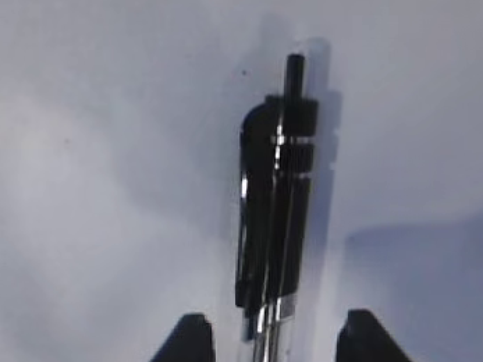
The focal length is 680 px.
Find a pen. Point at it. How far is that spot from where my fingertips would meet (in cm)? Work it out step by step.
Where the fingertips would meet: pixel (268, 332), depth ≈ 12.1 cm
Pen: pixel (273, 298), depth ≈ 14.6 cm
Ahead = object depth − fingertip depth = 14.6 − 12.1 = 2.5 cm
Right of the fingertips ≈ 0.1 cm
Down from the fingertips ≈ -0.2 cm
Distance = √(ahead² + right² + down²) = √(2.5² + 0.1² + (-0.2)²) = 2.5 cm
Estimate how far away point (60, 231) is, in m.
0.16
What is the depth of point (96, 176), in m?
0.16
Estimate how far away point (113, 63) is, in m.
0.15
